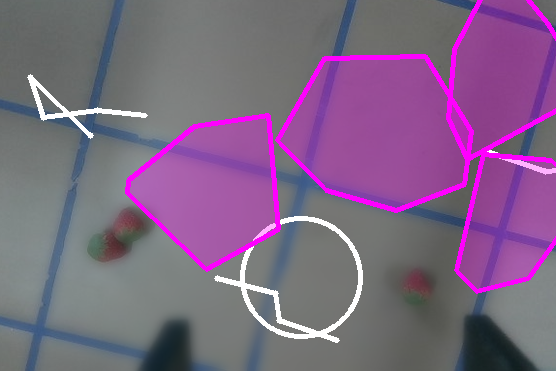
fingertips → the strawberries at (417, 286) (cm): 37
